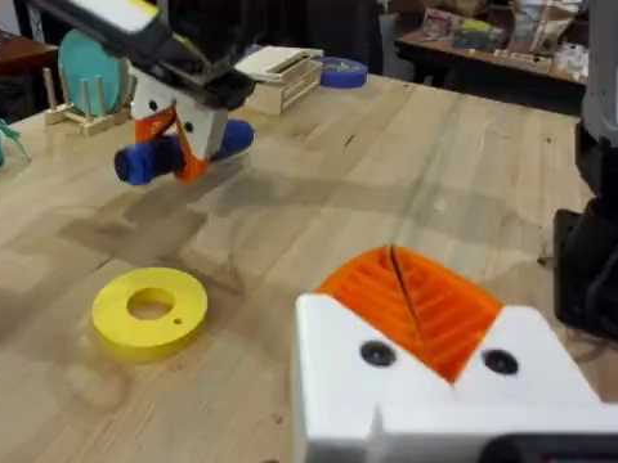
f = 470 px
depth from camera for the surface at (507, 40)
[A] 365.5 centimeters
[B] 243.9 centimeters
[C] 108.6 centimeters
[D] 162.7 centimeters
D

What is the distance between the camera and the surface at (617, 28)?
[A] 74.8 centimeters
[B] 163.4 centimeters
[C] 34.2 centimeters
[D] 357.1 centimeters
C

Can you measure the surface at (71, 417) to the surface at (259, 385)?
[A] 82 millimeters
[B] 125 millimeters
B

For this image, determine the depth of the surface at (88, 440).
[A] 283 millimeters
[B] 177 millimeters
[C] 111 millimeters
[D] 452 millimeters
A

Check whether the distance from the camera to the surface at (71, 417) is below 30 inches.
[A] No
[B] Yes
B

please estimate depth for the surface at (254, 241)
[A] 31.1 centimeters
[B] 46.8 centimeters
B

